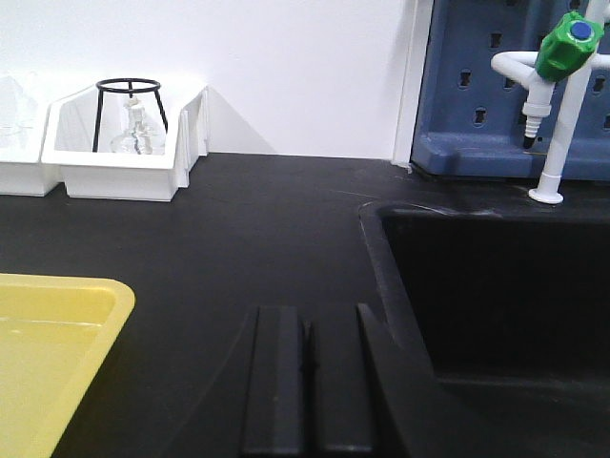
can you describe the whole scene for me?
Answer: it's a black countertop with a black sink set into the right side and a white faucet with a green knob above it. a yellow tray sits at the left, and a white open bin holding a clear glass piece and a black ring stand is at the back. there's a blue panel with holes behind the faucet, and dark gripper fingers show at the bottom.
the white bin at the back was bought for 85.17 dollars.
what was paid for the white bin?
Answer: it was bought for 85.17 dollars.
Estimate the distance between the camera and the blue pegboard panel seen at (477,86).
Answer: 731 millimeters
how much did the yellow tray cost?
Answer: i can't tell its price from a photo.
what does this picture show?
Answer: it shows a black lab-style counter with a sink, a white faucet, a yellow tray and a white bin, seen from behind a dark gripper.
